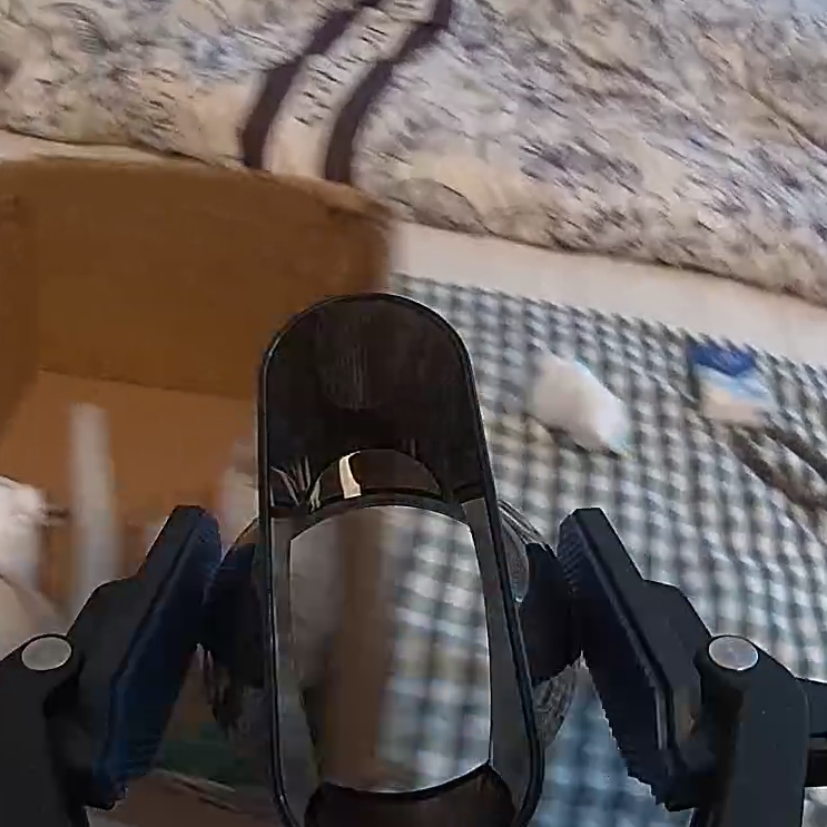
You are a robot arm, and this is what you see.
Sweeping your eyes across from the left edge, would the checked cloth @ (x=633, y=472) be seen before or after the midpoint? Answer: after
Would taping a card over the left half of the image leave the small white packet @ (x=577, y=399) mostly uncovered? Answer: yes
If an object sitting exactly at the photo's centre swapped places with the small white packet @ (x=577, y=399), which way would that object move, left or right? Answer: right
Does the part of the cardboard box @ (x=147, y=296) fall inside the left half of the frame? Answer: yes
